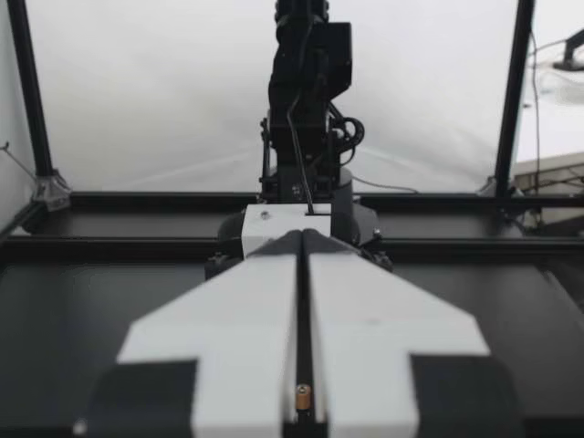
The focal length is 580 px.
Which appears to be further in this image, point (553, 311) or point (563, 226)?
point (563, 226)

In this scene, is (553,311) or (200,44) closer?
(553,311)

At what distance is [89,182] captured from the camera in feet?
3.190

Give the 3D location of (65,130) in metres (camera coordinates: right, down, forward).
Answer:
(-0.394, -0.138, 0.935)

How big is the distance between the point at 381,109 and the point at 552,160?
0.398m

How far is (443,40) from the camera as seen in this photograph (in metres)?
0.888

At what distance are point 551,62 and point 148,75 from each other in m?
1.553

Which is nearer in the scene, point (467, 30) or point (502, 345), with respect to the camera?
point (502, 345)

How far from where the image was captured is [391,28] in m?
0.880

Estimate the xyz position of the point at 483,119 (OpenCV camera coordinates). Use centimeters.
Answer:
(27.9, -15.6, 93.9)

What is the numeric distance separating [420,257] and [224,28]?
449 millimetres

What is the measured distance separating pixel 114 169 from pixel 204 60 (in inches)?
9.40

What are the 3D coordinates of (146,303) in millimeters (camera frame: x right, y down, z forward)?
(-190, 102, 676)

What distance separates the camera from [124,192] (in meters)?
0.936

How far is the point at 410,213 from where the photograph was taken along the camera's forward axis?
2.923 feet

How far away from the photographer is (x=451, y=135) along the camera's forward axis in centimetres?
95.1

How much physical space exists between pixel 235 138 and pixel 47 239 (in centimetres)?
32.8

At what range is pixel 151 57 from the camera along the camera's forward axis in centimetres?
89.4

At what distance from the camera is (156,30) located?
0.877m

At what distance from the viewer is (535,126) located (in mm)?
1280

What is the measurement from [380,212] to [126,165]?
0.425 metres
